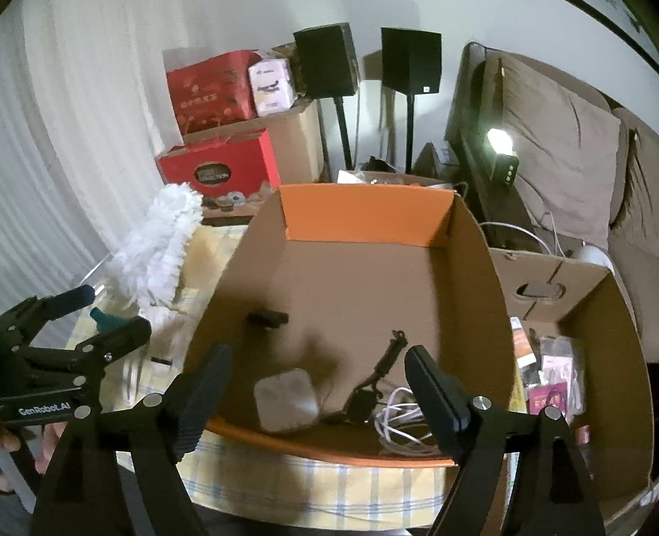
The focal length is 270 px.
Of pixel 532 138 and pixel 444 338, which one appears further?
pixel 532 138

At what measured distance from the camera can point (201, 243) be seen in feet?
1.120

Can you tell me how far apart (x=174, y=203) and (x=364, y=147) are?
89.5cm

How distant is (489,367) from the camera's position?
0.632 ft

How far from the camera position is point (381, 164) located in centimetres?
95.0

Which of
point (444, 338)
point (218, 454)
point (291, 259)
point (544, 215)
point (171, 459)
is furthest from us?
point (544, 215)

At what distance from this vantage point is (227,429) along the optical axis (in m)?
0.147

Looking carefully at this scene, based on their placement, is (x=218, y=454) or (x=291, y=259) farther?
(x=291, y=259)

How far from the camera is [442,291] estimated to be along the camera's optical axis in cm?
31.5

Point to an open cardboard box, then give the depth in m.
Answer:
(253,254), 0.302 m

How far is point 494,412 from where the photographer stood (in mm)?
61

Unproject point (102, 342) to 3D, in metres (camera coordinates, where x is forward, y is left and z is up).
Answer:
(0.106, 0.124, -0.040)

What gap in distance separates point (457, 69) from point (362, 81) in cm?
36.8

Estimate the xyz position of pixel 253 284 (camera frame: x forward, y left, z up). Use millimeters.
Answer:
(302, 86, -19)

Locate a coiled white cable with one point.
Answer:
(401, 421)

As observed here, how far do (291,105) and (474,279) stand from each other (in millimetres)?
675

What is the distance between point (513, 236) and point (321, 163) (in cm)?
67.7

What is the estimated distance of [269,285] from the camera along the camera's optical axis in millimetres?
341

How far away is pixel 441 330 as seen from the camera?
0.280 meters

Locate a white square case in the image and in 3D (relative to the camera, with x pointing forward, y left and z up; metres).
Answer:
(286, 403), at (0.230, 0.039, -0.127)
